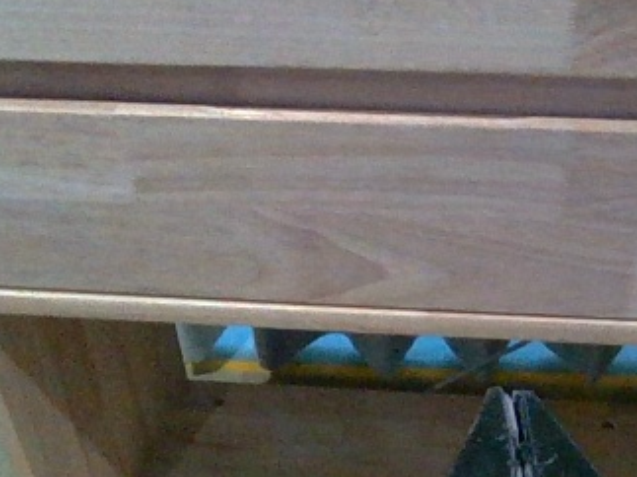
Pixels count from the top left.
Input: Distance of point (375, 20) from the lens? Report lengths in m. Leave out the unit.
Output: 0.397
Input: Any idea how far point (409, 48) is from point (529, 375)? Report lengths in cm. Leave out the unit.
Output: 61.5
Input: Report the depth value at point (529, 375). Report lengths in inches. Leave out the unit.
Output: 36.2
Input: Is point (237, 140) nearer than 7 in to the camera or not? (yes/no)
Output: No
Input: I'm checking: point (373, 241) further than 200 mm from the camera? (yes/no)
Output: Yes
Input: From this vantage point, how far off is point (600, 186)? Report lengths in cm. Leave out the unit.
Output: 41.9
